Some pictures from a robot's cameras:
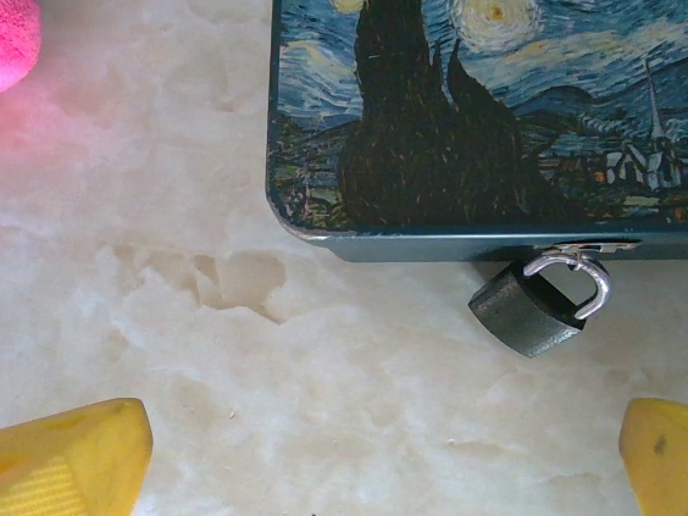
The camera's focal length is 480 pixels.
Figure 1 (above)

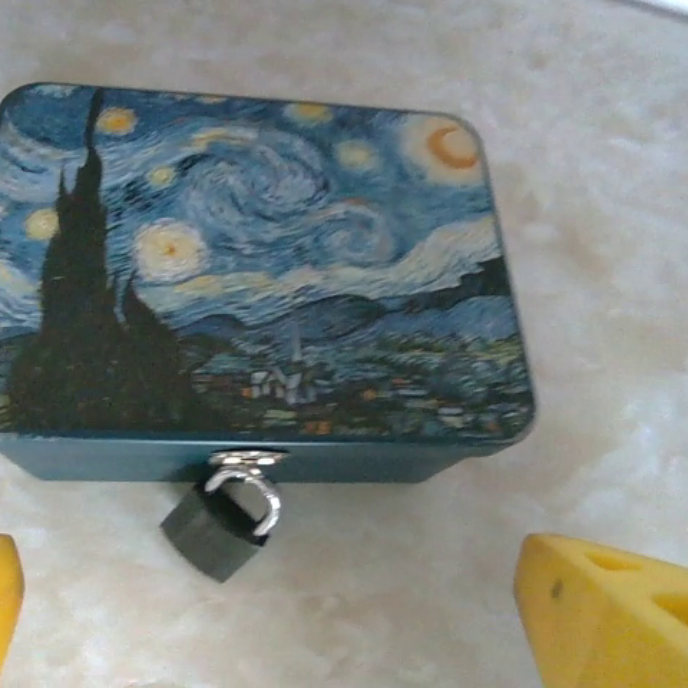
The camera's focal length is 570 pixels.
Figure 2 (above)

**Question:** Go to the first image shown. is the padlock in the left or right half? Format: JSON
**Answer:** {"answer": "right"}

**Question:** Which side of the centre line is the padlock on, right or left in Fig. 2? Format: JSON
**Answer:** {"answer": "left"}

